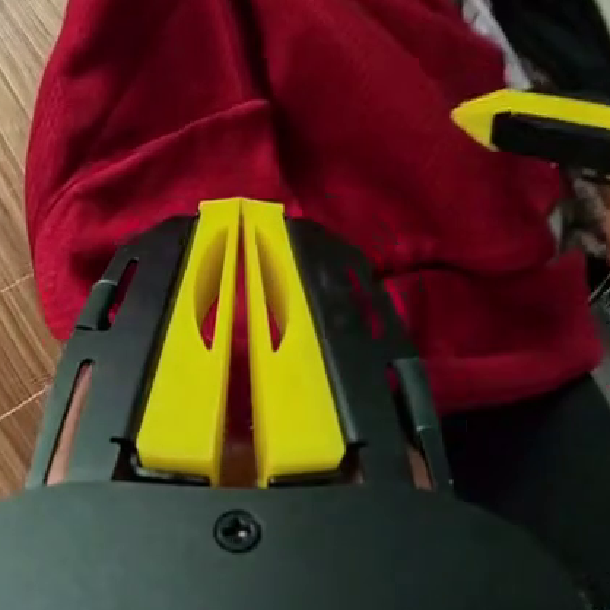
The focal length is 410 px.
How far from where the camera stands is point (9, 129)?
26.0 cm

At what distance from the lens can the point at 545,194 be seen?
385 mm

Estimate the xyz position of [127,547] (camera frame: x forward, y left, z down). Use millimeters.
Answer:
(50, 23, 35)

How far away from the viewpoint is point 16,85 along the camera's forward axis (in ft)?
0.892

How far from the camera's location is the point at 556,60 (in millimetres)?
357

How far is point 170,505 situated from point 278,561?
1.7 centimetres

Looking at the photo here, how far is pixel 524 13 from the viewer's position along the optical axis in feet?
1.140

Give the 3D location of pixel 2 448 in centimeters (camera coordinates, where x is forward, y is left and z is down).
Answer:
(20.2, 17.6, 9.9)

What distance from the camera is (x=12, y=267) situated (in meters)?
0.236

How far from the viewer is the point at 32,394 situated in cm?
22.0

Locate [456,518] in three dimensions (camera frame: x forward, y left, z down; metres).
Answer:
(0.059, -0.024, 0.033)

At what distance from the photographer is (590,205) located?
16.62 inches

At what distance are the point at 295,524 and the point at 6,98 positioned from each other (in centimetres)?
39.2

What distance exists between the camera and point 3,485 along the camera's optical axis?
19.6 cm
